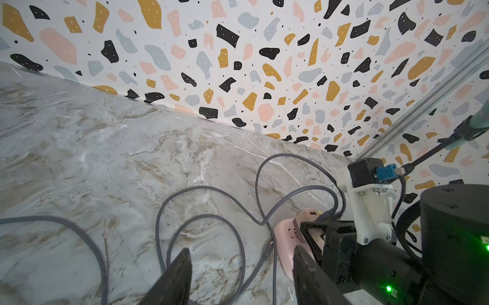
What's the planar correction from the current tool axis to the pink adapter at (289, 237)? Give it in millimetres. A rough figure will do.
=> right: 87, down: 173
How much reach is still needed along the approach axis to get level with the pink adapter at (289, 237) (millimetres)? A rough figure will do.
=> 155
